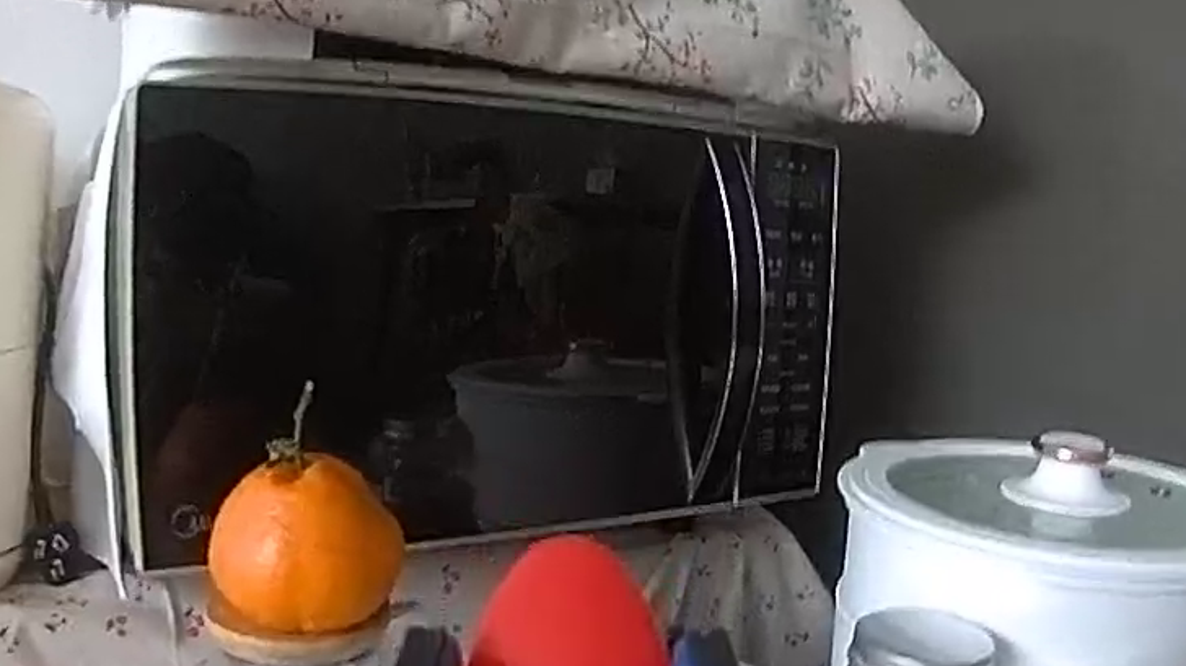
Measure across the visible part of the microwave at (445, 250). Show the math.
Physical span ≈ 25.6 cm
Endpoints: (442, 65), (451, 540)
Span in pixels = √((451 - 442)² + (540 - 65)²) = 475 px
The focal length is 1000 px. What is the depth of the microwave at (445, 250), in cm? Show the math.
Depth = focal length × physical span / span in pixels = 1000 × 25.6 / 475 = 53.9 cm
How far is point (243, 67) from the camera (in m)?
0.44
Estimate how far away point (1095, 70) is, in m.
0.63
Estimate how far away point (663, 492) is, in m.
0.62
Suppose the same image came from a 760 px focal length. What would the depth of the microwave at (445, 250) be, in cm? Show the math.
Depth = focal length × physical span / span in pixels = 760 × 25.6 / 475 = 41.0 cm
